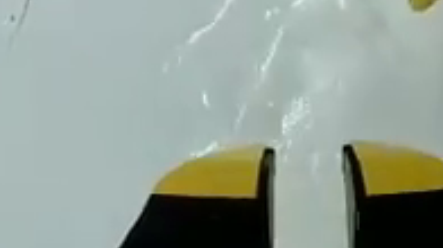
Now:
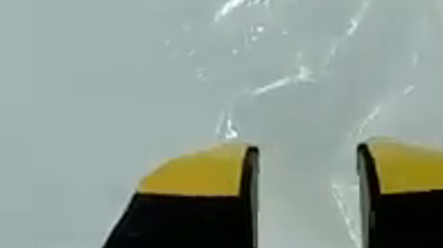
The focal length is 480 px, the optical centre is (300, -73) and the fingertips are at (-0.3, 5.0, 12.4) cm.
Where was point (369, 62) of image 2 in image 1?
[283, 103]
